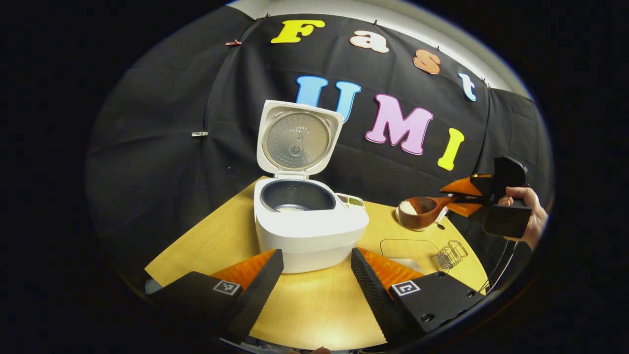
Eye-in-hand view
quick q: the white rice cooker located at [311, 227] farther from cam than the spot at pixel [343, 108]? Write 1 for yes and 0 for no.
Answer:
0
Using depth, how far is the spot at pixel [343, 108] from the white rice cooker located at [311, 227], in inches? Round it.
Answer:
about 27 inches
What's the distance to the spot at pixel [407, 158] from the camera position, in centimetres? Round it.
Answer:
about 76 centimetres
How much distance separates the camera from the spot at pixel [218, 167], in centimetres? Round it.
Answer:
about 82 centimetres
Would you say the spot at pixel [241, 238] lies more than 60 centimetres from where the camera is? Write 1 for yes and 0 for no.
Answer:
0
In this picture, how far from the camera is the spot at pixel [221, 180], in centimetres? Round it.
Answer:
about 87 centimetres
